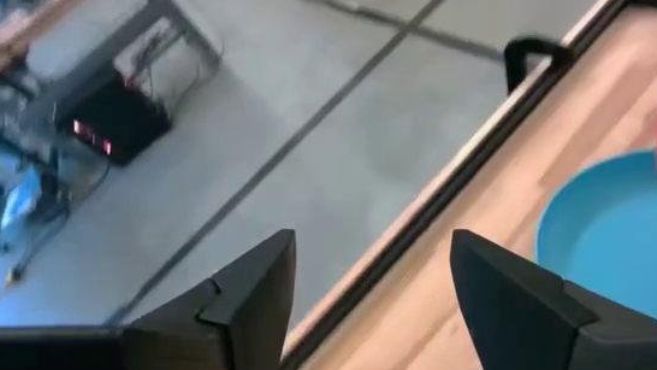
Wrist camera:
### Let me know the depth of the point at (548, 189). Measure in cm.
46.8 cm

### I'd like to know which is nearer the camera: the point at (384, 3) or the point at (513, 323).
The point at (513, 323)

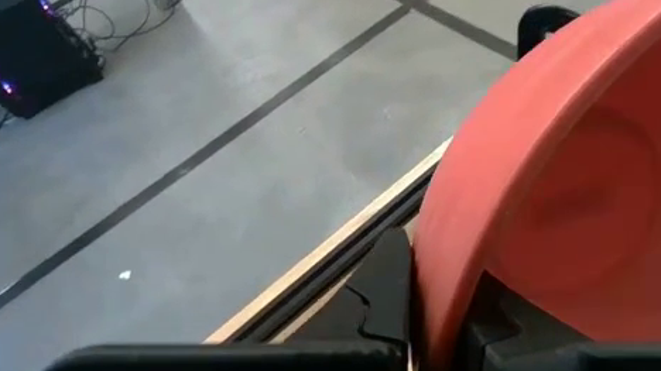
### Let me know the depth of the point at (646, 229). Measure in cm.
13.2 cm

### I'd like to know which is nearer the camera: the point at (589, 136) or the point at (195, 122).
The point at (589, 136)

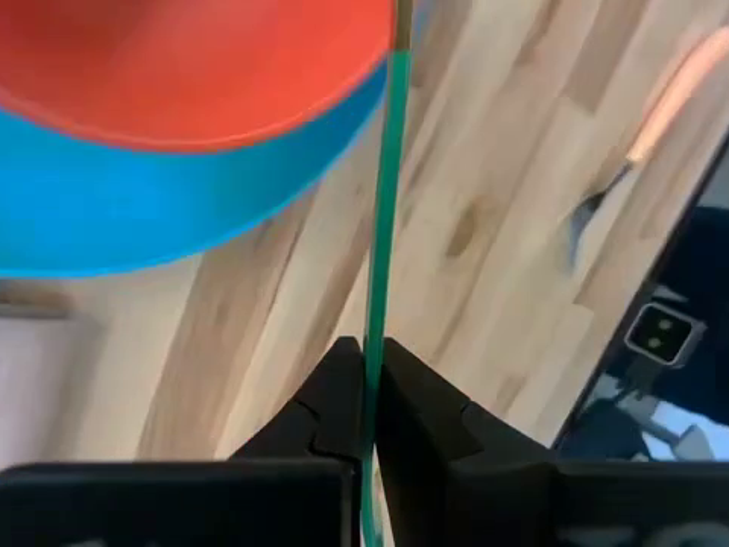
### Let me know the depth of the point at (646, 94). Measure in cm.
35.6 cm

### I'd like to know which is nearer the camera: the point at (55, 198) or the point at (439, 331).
The point at (55, 198)

